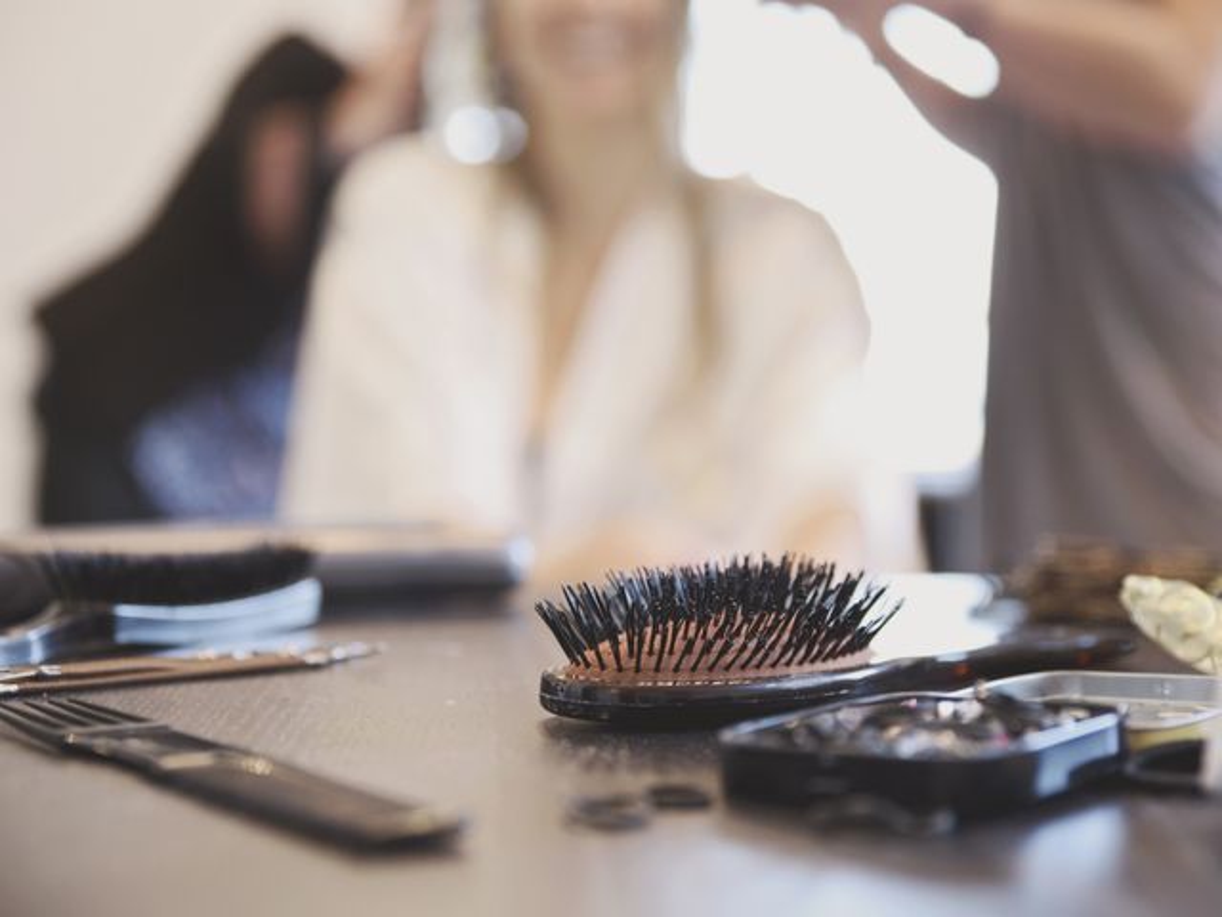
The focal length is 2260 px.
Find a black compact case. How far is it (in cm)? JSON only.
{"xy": [919, 770], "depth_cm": 52.7}
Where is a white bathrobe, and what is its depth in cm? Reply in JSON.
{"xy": [619, 381], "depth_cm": 196.9}
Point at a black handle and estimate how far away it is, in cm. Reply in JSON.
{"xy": [306, 799], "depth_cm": 54.3}
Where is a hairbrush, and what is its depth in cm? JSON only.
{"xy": [755, 646], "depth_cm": 65.0}
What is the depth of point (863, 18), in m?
2.265
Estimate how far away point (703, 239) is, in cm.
204.9
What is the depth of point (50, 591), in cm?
87.6
